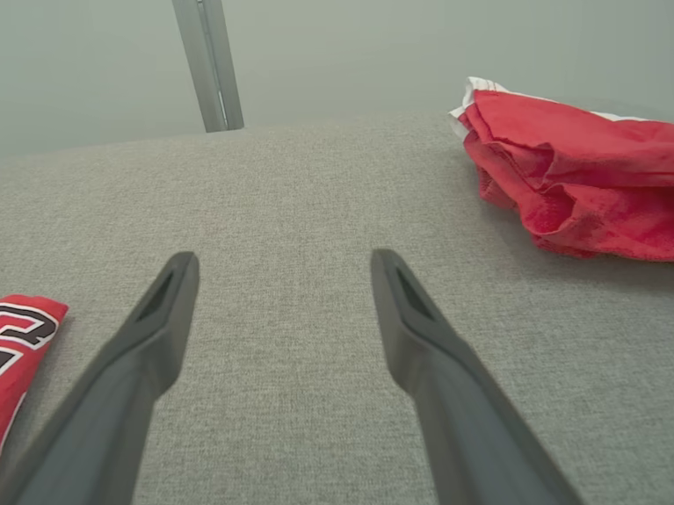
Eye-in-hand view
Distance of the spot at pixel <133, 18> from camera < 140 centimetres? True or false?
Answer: true
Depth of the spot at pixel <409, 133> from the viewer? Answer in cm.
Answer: about 38.8 centimetres
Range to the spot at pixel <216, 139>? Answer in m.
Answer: about 0.399 metres
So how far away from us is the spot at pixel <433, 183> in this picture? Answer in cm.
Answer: about 31.9 centimetres
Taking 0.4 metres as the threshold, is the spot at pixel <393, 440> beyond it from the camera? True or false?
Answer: false
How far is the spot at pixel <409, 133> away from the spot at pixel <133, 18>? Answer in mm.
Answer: about 489 millimetres
